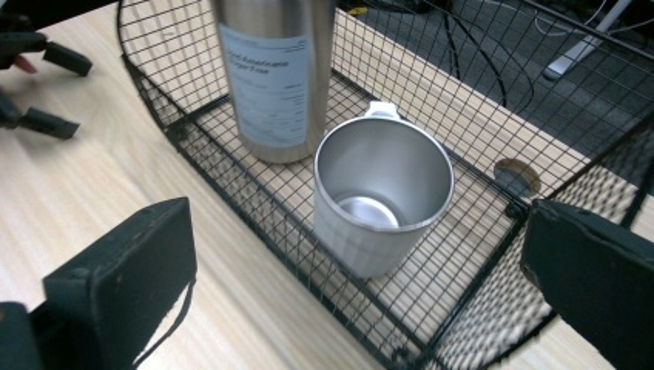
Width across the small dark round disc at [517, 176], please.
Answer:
5.0 centimetres.
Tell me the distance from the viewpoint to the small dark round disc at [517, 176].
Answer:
35.3 centimetres.
